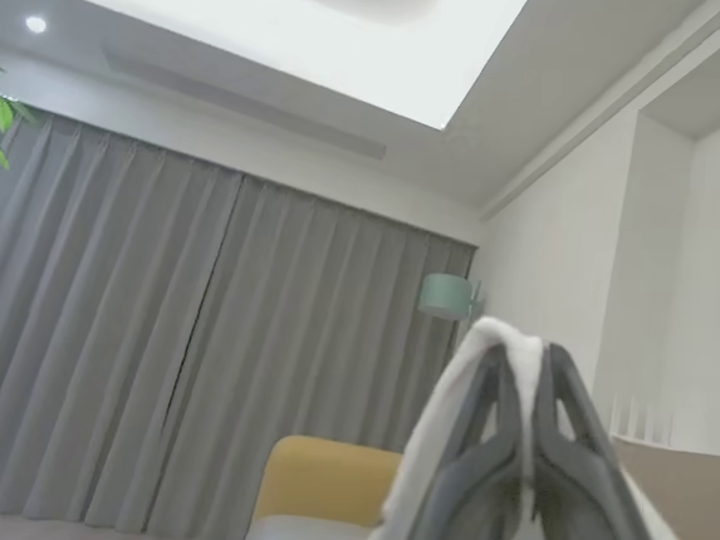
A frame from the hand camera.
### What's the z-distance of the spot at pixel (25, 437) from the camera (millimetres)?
3555mm

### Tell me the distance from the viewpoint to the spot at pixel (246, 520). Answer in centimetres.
361.1cm

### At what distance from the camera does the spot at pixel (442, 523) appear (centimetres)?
6.8cm

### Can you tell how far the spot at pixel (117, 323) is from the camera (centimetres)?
375.2cm

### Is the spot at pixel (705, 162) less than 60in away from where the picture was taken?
no

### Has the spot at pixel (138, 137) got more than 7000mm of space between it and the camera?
no

